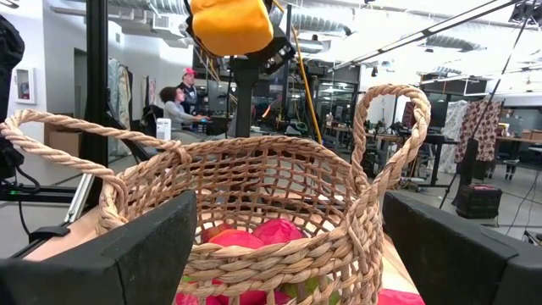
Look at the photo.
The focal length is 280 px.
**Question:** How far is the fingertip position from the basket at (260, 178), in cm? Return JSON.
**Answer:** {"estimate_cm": 29.3}

